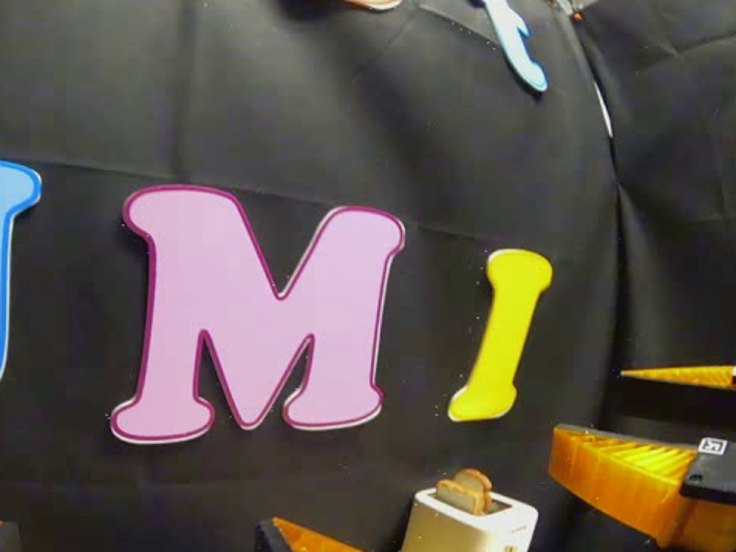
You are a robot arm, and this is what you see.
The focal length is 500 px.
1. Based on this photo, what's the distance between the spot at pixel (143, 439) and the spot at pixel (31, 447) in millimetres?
approx. 124 millimetres
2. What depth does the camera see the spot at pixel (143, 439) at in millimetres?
approx. 478 millimetres
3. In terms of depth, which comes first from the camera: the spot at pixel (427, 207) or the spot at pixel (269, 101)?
the spot at pixel (269, 101)
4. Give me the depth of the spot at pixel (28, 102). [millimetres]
approx. 397 millimetres
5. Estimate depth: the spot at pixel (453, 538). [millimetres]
approx. 663 millimetres
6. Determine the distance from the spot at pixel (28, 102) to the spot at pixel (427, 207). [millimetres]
approx. 518 millimetres
